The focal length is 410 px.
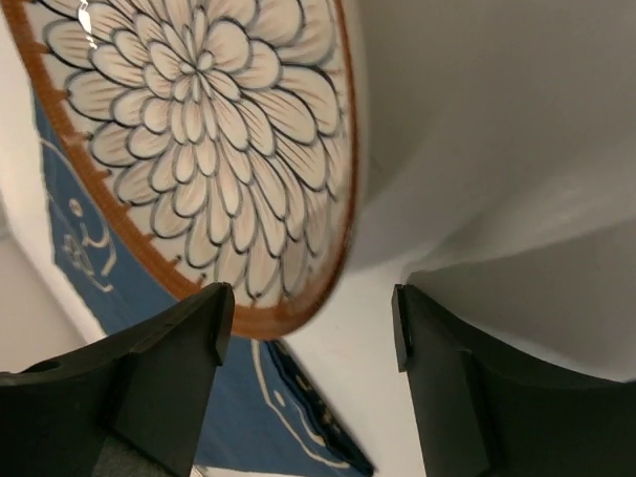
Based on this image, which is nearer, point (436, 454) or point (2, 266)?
point (436, 454)

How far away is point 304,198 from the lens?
0.481 feet

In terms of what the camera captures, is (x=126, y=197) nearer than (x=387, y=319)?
No

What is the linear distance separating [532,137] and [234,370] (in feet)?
0.855

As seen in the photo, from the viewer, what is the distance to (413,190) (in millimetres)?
127

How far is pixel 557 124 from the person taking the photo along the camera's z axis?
0.092 metres

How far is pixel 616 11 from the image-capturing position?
0.077m

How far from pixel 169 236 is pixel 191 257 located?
0.062ft

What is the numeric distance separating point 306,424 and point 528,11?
23.0cm

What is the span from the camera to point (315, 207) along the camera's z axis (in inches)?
5.53

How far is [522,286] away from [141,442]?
0.104 metres

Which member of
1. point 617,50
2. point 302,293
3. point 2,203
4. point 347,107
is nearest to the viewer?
point 617,50

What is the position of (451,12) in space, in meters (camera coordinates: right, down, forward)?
(0.032, -0.054, 0.097)

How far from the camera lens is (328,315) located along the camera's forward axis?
19.0cm

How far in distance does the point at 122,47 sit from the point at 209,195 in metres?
0.078

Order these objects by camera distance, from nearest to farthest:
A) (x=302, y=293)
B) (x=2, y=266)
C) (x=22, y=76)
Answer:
(x=302, y=293)
(x=22, y=76)
(x=2, y=266)

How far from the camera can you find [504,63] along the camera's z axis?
0.308 feet

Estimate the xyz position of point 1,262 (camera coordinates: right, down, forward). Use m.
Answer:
(-0.654, 0.050, 0.855)

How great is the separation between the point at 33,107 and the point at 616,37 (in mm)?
412

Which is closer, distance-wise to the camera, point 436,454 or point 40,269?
point 436,454

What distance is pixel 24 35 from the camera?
19.5 cm

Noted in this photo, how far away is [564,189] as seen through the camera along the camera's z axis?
0.097 metres

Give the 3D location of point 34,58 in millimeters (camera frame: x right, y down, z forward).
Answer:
(-138, -87, 201)
